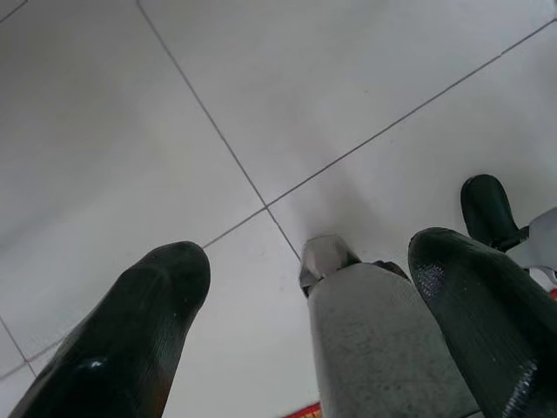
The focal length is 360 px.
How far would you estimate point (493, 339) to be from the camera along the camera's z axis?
2.57 inches

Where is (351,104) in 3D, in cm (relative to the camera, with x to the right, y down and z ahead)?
(11.5, -17.1, 58.8)

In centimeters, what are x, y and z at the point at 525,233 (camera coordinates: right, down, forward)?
(35.3, 3.8, 51.1)

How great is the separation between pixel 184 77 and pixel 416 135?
0.407 metres

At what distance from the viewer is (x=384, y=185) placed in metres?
0.597

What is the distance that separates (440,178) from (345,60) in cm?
25.1

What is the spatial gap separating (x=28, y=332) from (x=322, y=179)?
2.047 ft

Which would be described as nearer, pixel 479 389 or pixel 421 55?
pixel 479 389

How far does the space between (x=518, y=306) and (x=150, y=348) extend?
0.219ft

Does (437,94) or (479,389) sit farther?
(437,94)

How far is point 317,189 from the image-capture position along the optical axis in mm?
604

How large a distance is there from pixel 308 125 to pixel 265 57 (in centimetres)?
13.6

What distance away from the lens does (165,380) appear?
7.3cm

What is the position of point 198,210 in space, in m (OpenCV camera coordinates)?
(-0.144, 0.004, 0.615)

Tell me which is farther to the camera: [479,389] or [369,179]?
[369,179]

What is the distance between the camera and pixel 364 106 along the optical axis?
587 millimetres

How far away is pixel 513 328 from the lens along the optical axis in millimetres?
61

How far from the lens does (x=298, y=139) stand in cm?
59.9

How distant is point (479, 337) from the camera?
6.9cm

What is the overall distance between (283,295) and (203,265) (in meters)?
0.550

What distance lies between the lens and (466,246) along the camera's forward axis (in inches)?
3.23
